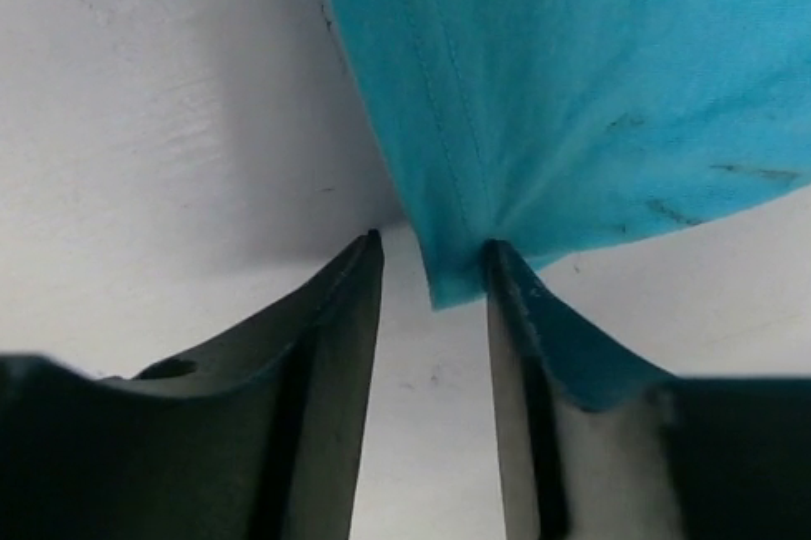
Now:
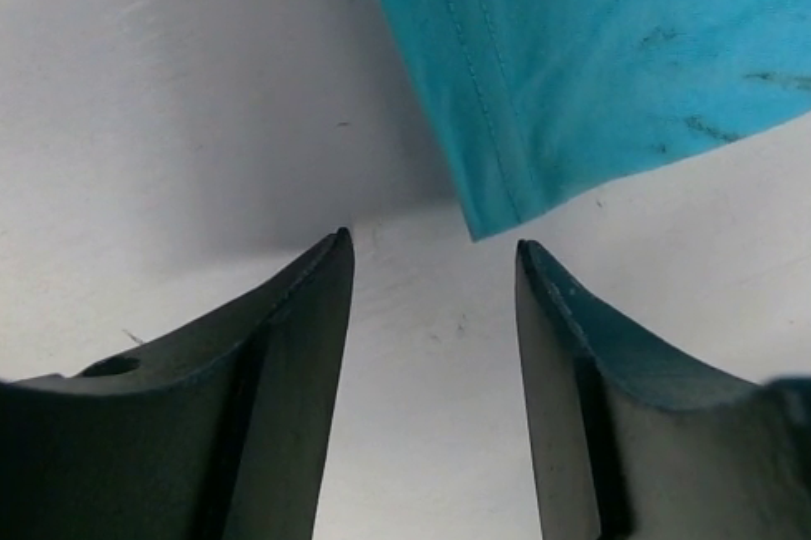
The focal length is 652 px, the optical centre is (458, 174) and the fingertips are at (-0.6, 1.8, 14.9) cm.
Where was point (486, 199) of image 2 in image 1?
[451, 271]
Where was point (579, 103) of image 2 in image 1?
[544, 184]
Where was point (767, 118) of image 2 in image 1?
[730, 205]
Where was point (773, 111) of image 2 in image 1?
[737, 199]
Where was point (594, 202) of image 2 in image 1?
[571, 268]
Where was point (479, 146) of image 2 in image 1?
[450, 225]
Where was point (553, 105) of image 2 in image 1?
[520, 186]
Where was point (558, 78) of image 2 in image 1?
[528, 162]
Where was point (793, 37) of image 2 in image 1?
[761, 134]
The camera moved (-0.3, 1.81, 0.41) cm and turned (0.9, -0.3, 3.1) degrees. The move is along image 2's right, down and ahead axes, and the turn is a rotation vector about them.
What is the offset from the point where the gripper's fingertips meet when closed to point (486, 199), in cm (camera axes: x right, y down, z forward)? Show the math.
In image 1: (451, 271)
Lens distortion: small
Corrected for the turn = (451, 271) rotated by (-0.9, 0.3, -3.1) degrees = (460, 282)
Shift in y = 282 − 199 = 83 px
Pixels from centre = 282 − 174 = 108 px
Depth = (focal length × move down − pixels from centre × move ahead) / shift = (652 × 1.81 − 108 × 0.41) / 83 = (1180.12 − 44.28) / 83 = 1135.84 / 83 = 13.7 cm
Right of the camera = (x − centre x) × depth / focal length = (486 − 458) × 13.7 / 652 = 0.6 cm
Down from the camera = (y − centre y) × depth / focal length = (199 − 174) × 13.7 / 652 = 0.5 cm
Offset = (right, down, depth) − fingertips = (0.6, 0.5, 13.7) − (-0.6, 1.8, 14.9) = (1.2, -1.3, -1.2) cm
Between the fingers? maybe
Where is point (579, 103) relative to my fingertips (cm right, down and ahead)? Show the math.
In image 1: (544, 184)
Lens distortion: small
Corrected for the turn = (544, 184) rotated by (-0.9, 0.3, -3.1) degrees = (548, 189)
Shift in y = 189 − 103 = 86 px
Pixels from centre = 189 − 174 = 15 px
Depth = (focal length × move down − pixels from centre × move ahead) / shift = (652 × 1.81 − 15 × 0.41) / 86 = (1180.12 − 6.15) / 86 = 1173.97 / 86 = 13.7 cm
Right of the camera = (x − centre x) × depth / focal length = (579 − 458) × 13.7 / 652 = 2.5 cm
Down from the camera = (y − centre y) × depth / focal length = (103 − 174) × 13.7 / 652 = -1.5 cm
Offset = (right, down, depth) − fingertips = (2.5, -1.5, 13.7) − (-0.6, 1.8, 14.9) = (3.1, -3.3, -1.2) cm
Between the fingers? no
